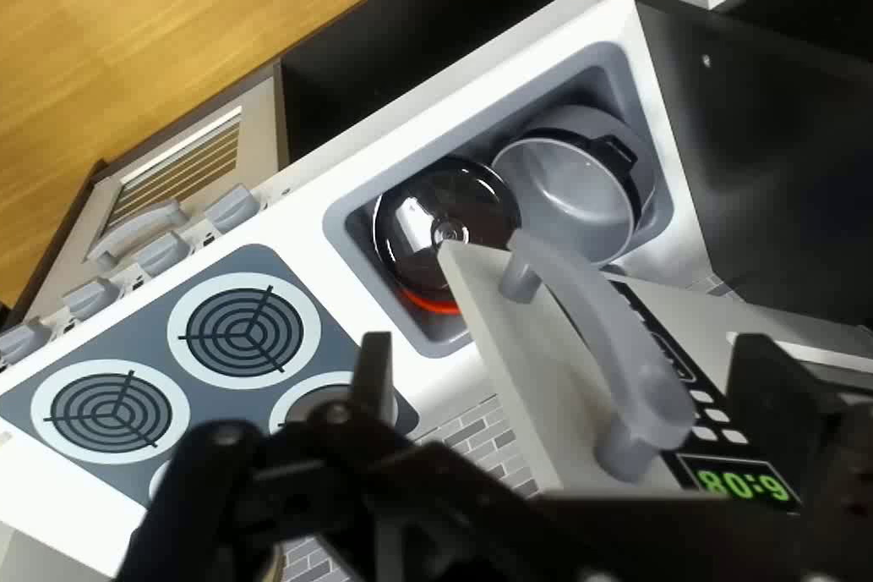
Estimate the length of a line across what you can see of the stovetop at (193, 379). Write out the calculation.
Real size ≈ 25.4 cm
Edges: (67, 458), (318, 302)
Size in pixels = √((318 - 67)² + (458 - 302)²) = 296 px
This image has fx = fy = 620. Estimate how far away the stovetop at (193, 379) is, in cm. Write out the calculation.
Depth = focal length · real size / size in pixels = 620 · 25.4 / 296 = 53.2 cm
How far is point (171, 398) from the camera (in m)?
0.519
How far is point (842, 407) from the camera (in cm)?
12.4
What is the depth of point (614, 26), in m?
0.454
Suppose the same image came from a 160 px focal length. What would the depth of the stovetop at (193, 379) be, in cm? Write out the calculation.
Depth = focal length · real size / size in pixels = 160 · 25.4 / 296 = 13.7 cm
